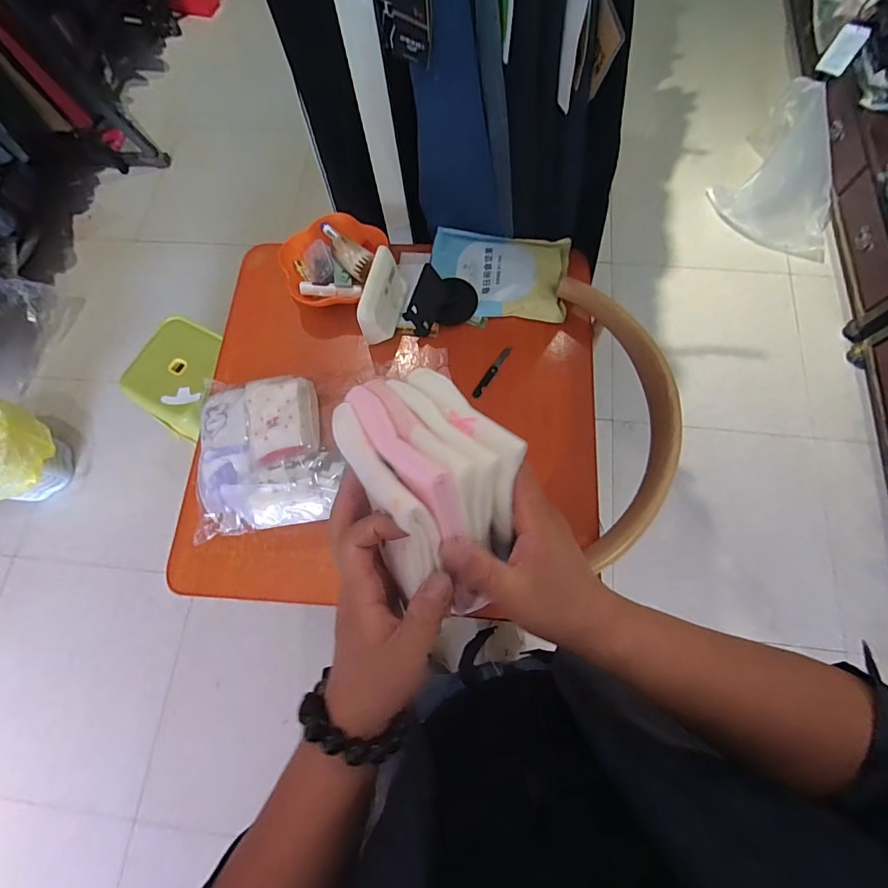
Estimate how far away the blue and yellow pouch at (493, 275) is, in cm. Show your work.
Edges: (429, 260), (567, 272)
True span across the line of sight ≈ 25.0 cm
Span in pixels = √((567 - 429)² + (272 - 260)²) = 139 px
Focal length ≈ 460 px
Distance = focal length · true span / span in pixels = 460 · 25.0 / 139 = 82.7 cm
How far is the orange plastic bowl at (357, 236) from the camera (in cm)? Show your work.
Edges: (354, 219), (294, 300)
True span across the line of sight ≈ 18.1 cm
Span in pixels = √((354 - 294)² + (300 - 219)²) = 101 px
Distance = focal length · true span / span in pixels = 460 · 18.1 / 101 = 82.4 cm
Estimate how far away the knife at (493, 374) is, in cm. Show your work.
Edges: (510, 347), (473, 398)
True span across the line of sight ≈ 10.8 cm
Span in pixels = √((510 - 473)² + (398 - 347)²) = 63 px
Distance = focal length · true span / span in pixels = 460 · 10.8 / 63 = 78.9 cm
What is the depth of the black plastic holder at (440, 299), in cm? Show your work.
Edges: (454, 277), (424, 337)
True span across the line of sight ≈ 11.3 cm
Span in pixels = √((454 - 424)² + (337 - 277)²) = 67 px
Distance = focal length · true span / span in pixels = 460 · 11.3 / 67 = 77.6 cm
